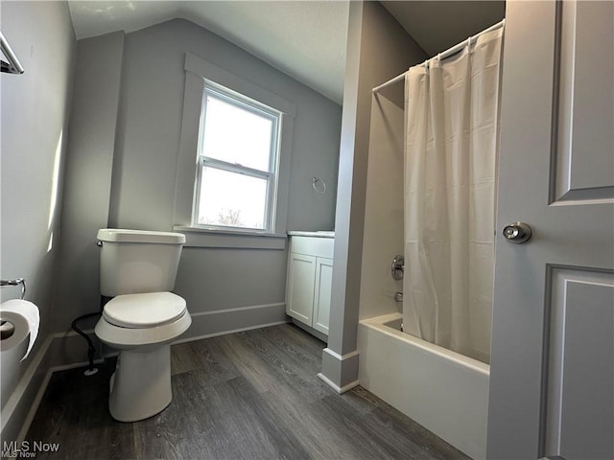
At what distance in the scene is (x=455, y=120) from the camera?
119 cm

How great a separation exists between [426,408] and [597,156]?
1.09 m

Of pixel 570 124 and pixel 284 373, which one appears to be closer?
pixel 570 124

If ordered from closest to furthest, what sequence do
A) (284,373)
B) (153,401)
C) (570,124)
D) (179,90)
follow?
(570,124) < (153,401) < (284,373) < (179,90)

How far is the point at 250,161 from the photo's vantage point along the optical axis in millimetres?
2117

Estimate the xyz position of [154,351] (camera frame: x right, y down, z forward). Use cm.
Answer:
(-68, 54, 111)

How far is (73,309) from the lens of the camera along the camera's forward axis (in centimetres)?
143

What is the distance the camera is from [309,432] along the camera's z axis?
1.02 meters

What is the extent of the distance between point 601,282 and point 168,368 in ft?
5.03

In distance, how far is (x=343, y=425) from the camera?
1.07m

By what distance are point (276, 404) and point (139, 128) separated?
181 cm

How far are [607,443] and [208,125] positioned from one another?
2.37m

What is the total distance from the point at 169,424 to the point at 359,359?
3.07ft

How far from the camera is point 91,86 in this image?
1.43 meters

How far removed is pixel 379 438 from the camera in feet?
3.32

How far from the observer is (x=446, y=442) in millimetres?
1007

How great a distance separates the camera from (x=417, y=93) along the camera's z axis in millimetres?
1308

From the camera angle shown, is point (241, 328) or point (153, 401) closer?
point (153, 401)

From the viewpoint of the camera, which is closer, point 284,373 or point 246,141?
point 284,373

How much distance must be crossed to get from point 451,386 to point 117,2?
2.41 m

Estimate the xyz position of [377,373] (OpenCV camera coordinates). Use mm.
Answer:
(367, 746, 1288)

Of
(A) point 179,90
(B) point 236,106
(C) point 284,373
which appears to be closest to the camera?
(C) point 284,373

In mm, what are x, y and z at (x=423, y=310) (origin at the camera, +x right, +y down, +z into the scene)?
(600, 417, 1274)
